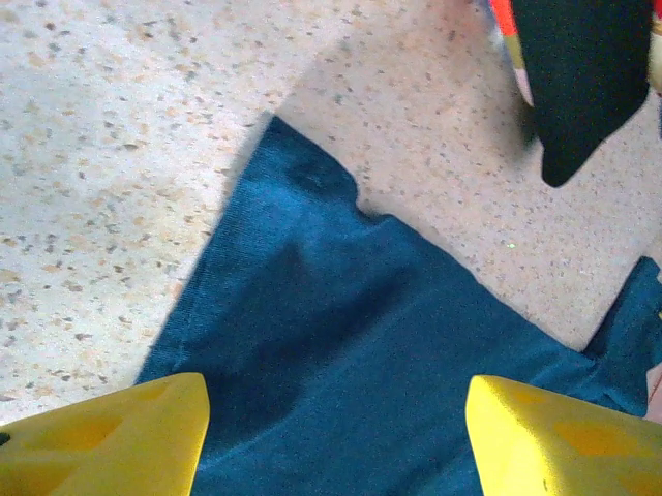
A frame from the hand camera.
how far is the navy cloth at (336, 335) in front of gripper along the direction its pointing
approximately 2.6 in
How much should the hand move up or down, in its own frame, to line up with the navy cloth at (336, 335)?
1.4 in down
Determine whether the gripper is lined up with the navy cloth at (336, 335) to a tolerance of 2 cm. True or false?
false
